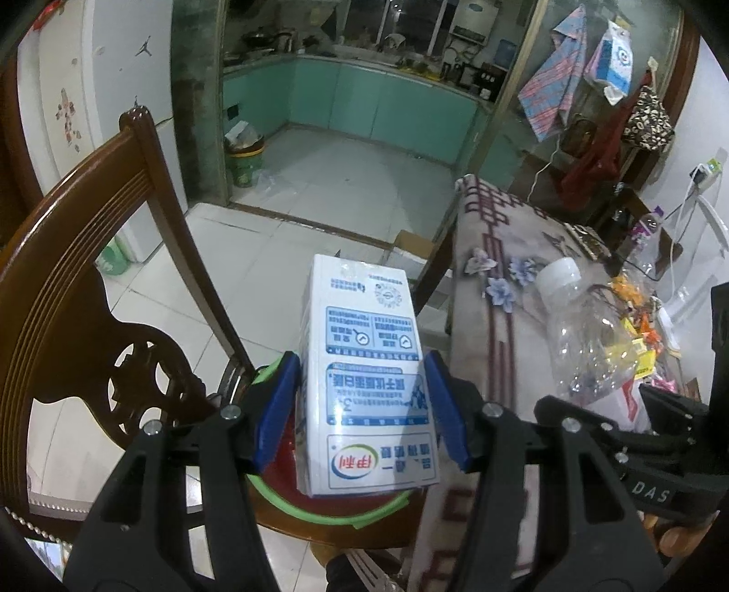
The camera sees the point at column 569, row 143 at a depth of 0.79m.
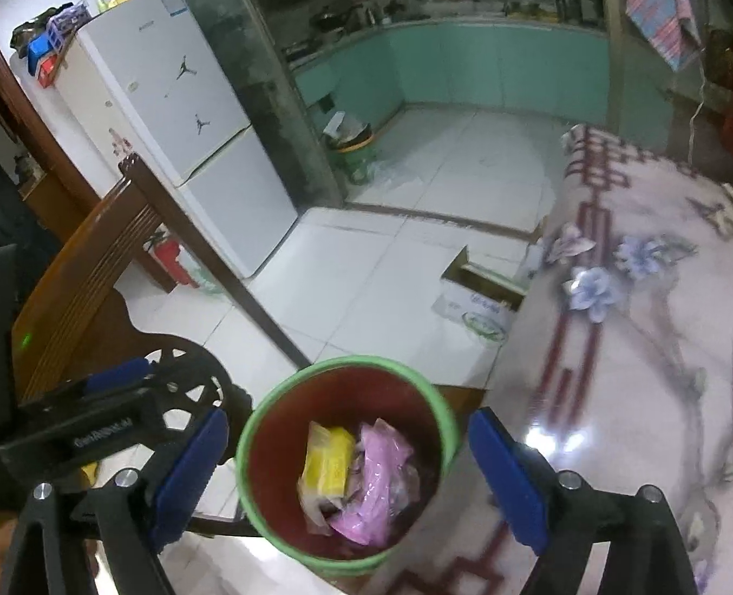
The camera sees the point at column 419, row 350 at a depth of 1.12m.
